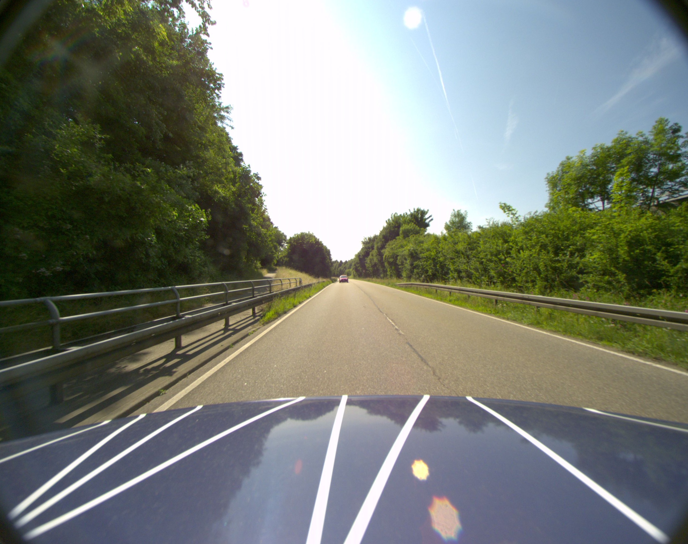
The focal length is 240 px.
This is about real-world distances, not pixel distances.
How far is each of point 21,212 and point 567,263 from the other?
14721 millimetres

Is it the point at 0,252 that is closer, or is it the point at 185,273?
the point at 0,252

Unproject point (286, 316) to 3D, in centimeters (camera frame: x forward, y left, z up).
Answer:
(954, 234, -164)

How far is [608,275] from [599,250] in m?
1.05

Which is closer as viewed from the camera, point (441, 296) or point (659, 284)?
point (659, 284)

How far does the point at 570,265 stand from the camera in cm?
941

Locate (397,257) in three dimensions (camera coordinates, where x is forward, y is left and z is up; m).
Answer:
(29.74, -6.43, 2.14)

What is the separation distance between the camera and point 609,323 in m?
4.91

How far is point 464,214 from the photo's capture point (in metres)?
25.9

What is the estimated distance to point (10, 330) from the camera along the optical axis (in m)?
4.36

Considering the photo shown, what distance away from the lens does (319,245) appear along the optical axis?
182 feet

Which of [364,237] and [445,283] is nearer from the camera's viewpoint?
[445,283]

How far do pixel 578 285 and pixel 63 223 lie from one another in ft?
49.1

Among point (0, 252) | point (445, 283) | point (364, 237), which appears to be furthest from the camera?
point (364, 237)

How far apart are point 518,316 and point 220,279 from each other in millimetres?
15465

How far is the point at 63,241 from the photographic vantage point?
504 cm

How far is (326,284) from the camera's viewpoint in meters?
31.7

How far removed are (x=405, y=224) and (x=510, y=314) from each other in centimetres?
3857

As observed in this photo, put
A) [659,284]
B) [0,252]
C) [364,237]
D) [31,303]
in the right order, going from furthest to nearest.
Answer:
[364,237]
[659,284]
[31,303]
[0,252]

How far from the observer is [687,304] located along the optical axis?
232 inches

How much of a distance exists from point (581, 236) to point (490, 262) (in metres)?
5.99

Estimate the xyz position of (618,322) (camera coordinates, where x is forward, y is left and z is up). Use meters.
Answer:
(4.85, -5.48, -0.96)

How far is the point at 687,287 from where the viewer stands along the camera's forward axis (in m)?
6.16
